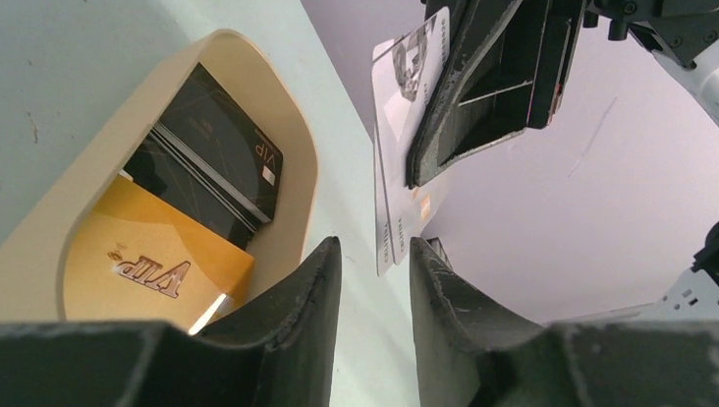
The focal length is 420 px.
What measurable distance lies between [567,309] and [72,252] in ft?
2.773

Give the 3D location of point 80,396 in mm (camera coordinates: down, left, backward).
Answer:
(14, 20, -31)

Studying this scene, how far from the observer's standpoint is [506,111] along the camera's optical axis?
0.196m

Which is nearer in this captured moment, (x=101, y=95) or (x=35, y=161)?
(x=35, y=161)

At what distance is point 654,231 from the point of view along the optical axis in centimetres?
65.5

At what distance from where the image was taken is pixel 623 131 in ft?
1.830

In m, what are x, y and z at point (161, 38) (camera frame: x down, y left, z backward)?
(-0.090, 0.108, -0.233)

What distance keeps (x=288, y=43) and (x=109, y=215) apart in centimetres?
27.5

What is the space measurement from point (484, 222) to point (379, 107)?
0.606 meters

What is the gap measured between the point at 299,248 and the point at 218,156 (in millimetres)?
62

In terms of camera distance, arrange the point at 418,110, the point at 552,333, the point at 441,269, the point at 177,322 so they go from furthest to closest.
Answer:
1. the point at 177,322
2. the point at 418,110
3. the point at 441,269
4. the point at 552,333

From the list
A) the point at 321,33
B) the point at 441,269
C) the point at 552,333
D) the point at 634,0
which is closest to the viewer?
the point at 552,333

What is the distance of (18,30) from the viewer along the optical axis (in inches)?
6.40

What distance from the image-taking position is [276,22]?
376mm

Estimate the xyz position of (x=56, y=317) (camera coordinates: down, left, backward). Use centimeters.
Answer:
(2.8, 7.4, -10.7)

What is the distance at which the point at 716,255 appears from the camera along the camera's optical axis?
1.142ft

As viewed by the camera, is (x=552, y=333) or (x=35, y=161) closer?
(x=552, y=333)

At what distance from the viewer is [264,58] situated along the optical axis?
241 millimetres

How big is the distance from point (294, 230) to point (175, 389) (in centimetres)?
19.9

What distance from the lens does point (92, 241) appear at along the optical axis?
14.8 centimetres

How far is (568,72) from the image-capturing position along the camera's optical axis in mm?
192

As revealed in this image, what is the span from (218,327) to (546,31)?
176mm
